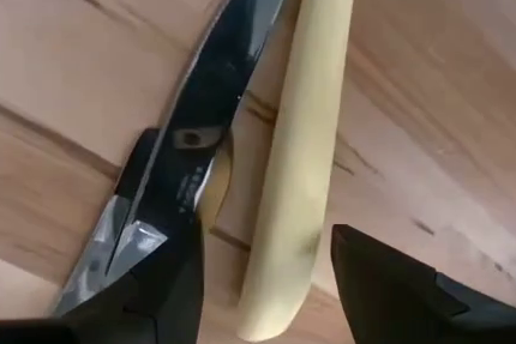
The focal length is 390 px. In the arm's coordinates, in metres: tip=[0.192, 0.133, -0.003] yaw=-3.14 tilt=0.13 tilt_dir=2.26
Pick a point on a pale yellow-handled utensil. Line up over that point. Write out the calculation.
Pale yellow-handled utensil: pixel (297, 161)
Where the gripper would land: (279, 236)
Error right in the picture: about 0.003 m
Error up in the picture: about 0.023 m
Picture right, in the arm's axes = (cos(yaw), sin(yaw)) = (cos(-3.14), sin(-3.14)) = (-1.000, -0.002)
Picture up, in the arm's axes = (-sin(yaw), cos(yaw)) = (0.002, -1.000)
Move = error right * picture right + error up * picture up = 0.003 * (-1.000, -0.002) + 0.023 * (0.002, -1.000) = (-0.003, -0.023) m
Goal = tip + move = (0.192, 0.133) + (-0.003, -0.023) = (0.189, 0.110) m
Length of the move = sqrt((-0.003)^2 + (-0.023)^2) = 0.023 m
Already lined up (within 0.02 m)? 0.023 >= 0.02, so no
